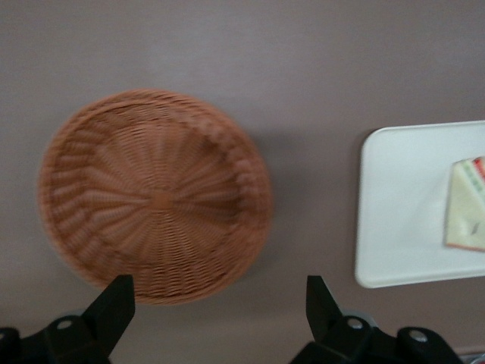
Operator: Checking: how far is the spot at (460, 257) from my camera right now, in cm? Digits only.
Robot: 49.8
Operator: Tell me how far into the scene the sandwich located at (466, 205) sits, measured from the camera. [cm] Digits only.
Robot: 46.7
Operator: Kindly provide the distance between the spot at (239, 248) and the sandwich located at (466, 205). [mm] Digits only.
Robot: 371
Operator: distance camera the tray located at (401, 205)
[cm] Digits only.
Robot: 46.1
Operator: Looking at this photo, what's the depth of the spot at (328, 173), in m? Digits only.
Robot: 0.439
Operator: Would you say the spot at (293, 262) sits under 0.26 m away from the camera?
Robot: No
